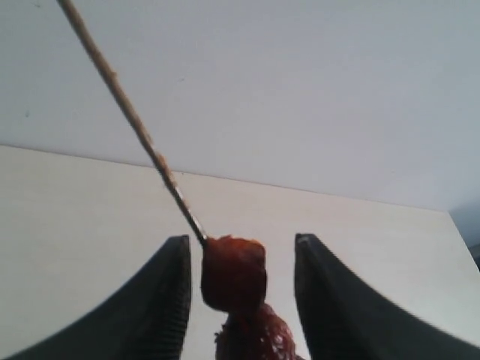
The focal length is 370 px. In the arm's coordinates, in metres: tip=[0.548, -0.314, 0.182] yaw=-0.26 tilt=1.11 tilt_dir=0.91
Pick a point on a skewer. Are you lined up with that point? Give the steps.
Skewer: at (106, 71)
Where the gripper would land if it went straight down: (51, 349)
Error right in the image: about -0.037 m, after correcting for the viewing angle (in raw pixels, the point is right of the landing spot)
Error up in the image: about 0.161 m
Image right, in the arm's axes = (cos(yaw), sin(yaw)) = (cos(-0.26), sin(-0.26)) = (0.966, -0.257)
Image up, in the arm's axes = (-sin(yaw), cos(yaw)) = (0.257, 0.966)
Move = error right * image right + error up * image up = -0.037 * (0.966, -0.257) + 0.161 * (0.257, 0.966) = (0.006, 0.165) m
New position = tip + move = (0.548, -0.314) + (0.006, 0.165) = (0.554, -0.149) m
Distance to move = sqrt(0.006^2 + 0.165^2) = 0.165 m
Lined up (within 0.02 m)? 0.165 >= 0.02, so no
